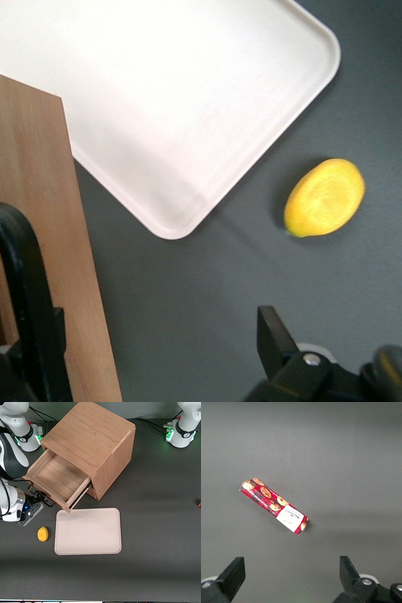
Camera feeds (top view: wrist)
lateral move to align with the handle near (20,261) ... 4 centimeters left
